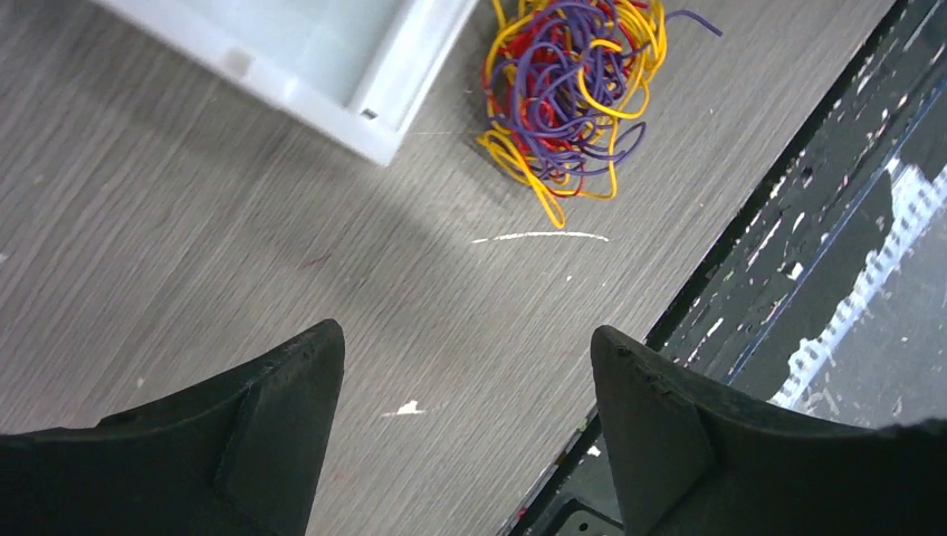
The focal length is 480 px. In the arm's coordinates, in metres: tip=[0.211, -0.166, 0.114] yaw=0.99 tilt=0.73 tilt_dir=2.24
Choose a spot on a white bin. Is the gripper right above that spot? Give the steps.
White bin: at (336, 60)
Where the gripper would land: (414, 269)
Gap right in the picture ≈ -0.034 m
Gap up in the picture ≈ 0.096 m
Picture right, in the arm's axes = (cos(yaw), sin(yaw)) = (cos(0.99), sin(0.99)) = (0.549, 0.836)
Picture up, in the arm's axes = (-sin(yaw), cos(yaw)) = (-0.836, 0.549)
Move = gap right · picture right + gap up · picture up = -0.034 · (0.549, 0.836) + 0.096 · (-0.836, 0.549) = (-0.099, 0.024) m
Goal = tip + move = (0.211, -0.166) + (-0.099, 0.024) = (0.112, -0.142) m
Distance to move = √((-0.099)² + 0.024²) = 0.102 m
Lined up (within 0.02 m)? 0.102 ≥ 0.02, so no
